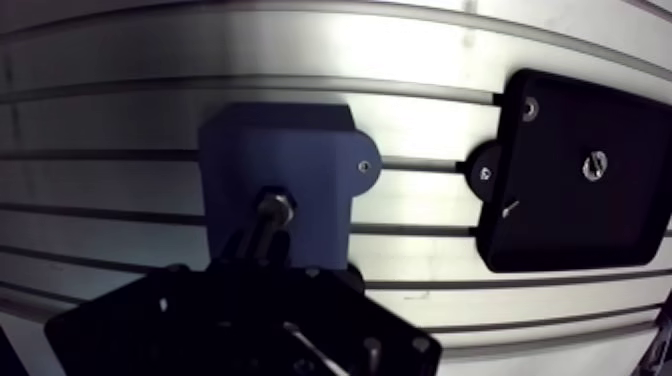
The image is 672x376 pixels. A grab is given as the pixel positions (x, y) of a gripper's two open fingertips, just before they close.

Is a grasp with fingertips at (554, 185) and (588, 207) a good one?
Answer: No

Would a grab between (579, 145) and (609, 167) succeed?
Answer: Yes

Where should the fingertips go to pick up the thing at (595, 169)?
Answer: [[575, 152], [606, 174]]

